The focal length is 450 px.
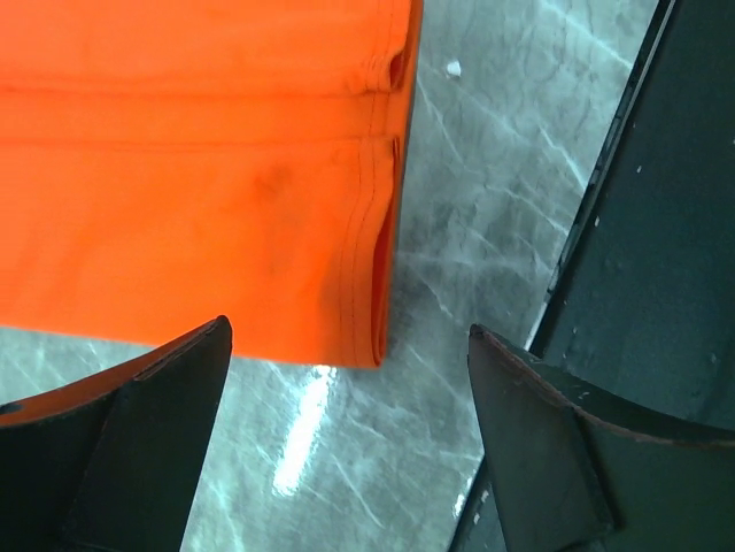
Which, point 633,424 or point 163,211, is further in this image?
point 163,211

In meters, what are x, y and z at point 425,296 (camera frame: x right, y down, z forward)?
(0.027, 0.008, 0.208)

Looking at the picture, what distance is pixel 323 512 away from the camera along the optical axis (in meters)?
0.219

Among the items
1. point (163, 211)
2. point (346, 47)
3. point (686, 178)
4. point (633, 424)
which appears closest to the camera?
point (633, 424)

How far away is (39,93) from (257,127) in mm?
129

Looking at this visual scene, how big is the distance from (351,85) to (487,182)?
0.077 metres

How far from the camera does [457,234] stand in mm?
205

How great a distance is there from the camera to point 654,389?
0.185m

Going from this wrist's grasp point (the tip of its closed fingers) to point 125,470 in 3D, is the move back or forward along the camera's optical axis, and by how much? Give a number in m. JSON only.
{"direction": "back", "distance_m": 0.064}

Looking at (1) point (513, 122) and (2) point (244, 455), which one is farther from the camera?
(2) point (244, 455)

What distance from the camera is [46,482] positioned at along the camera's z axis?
6.5 cm

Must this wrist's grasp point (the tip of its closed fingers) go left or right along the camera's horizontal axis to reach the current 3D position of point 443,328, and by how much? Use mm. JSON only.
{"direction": "right", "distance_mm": 42}

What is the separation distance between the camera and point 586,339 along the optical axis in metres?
0.192

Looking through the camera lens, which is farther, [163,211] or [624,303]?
[163,211]

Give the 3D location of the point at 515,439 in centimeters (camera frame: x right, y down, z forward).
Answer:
(3.4, 3.7, 10.2)

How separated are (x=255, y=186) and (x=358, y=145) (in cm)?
5.5

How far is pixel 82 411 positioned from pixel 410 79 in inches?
7.29

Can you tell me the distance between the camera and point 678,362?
0.183m

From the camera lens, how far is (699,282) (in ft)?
0.597

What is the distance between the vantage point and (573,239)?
19.4 centimetres

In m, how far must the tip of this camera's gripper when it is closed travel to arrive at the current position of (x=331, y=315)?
0.063

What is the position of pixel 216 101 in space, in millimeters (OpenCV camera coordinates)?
(-75, -89, 224)

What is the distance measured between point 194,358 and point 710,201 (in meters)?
0.203

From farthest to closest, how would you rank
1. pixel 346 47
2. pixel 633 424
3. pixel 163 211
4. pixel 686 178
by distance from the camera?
pixel 163 211 > pixel 346 47 > pixel 686 178 > pixel 633 424

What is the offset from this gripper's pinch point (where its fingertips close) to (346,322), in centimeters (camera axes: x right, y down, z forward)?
(-0.3, 0.3, 6.1)

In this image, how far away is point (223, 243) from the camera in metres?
0.223

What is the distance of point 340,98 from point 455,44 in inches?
2.27
